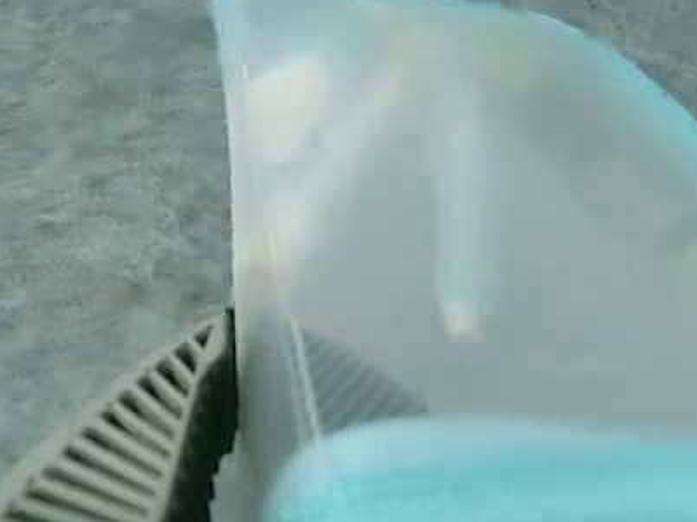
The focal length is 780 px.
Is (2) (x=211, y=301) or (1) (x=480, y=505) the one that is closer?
(1) (x=480, y=505)

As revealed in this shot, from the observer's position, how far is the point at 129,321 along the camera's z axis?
22.3 cm

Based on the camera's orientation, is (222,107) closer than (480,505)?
No

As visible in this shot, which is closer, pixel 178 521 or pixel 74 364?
pixel 178 521

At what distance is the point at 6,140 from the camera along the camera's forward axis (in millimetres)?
252

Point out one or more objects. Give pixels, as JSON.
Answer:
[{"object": "pouch", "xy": [525, 214]}]

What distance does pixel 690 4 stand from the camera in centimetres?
31.7

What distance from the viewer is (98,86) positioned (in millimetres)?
266

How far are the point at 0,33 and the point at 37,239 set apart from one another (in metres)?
0.090

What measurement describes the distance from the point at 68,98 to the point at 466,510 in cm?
22.1

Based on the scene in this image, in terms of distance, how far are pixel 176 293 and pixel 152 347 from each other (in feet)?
0.059

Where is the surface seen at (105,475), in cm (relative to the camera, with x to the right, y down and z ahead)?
(-2.9, 2.6, 9.5)

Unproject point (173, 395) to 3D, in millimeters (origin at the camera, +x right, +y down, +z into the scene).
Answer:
(-24, 19, 110)

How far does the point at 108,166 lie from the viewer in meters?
0.250

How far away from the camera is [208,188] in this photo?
24.9 centimetres

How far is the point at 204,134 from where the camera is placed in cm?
26.0

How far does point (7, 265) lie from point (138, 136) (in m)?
0.059

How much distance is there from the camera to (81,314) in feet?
0.731
